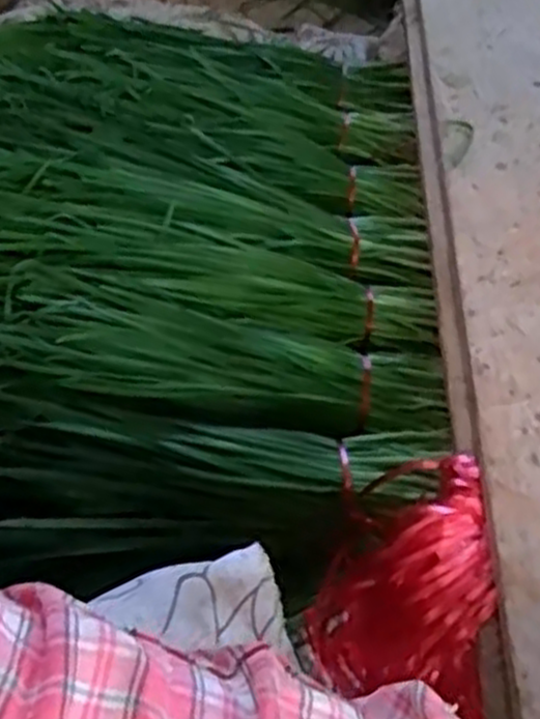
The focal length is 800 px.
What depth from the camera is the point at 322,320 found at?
723 mm

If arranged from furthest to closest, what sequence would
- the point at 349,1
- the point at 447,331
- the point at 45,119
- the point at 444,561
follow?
1. the point at 349,1
2. the point at 45,119
3. the point at 447,331
4. the point at 444,561

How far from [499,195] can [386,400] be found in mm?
195

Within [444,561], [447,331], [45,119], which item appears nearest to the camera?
[444,561]

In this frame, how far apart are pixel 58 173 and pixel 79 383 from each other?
228mm

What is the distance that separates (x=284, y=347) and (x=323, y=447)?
0.09 meters

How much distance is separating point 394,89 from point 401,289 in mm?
367

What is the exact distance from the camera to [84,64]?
853mm

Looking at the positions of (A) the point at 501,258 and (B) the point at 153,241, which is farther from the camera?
(B) the point at 153,241

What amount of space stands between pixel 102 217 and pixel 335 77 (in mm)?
413

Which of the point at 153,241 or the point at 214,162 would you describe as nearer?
the point at 153,241

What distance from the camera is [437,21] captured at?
76.2 centimetres

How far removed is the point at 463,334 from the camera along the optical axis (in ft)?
1.81

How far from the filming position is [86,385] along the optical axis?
63.5 centimetres

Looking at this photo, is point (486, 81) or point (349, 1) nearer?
point (486, 81)

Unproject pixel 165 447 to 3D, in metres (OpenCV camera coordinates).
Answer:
(-0.079, 0.065, 0.618)

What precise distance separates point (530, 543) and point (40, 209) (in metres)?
0.50

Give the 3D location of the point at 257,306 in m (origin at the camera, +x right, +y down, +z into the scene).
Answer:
(-0.011, -0.048, 0.704)

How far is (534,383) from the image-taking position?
52.6 cm

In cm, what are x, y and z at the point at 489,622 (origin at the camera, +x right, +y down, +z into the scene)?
(11.9, 14.1, 45.6)

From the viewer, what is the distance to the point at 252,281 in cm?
71.2

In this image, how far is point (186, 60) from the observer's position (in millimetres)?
884

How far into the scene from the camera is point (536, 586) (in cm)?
45.0
